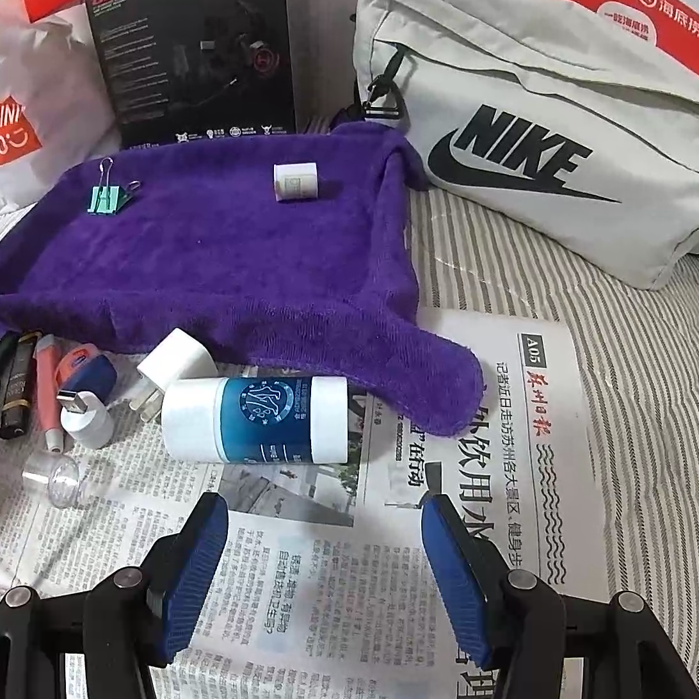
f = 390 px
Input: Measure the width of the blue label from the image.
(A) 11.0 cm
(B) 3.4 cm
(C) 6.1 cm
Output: (B) 3.4 cm
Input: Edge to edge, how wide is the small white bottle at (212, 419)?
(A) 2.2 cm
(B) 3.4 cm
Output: (B) 3.4 cm
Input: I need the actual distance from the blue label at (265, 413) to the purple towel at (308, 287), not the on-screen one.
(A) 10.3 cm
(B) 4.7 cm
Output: (A) 10.3 cm
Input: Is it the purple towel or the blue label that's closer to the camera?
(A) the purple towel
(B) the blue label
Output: (B) the blue label
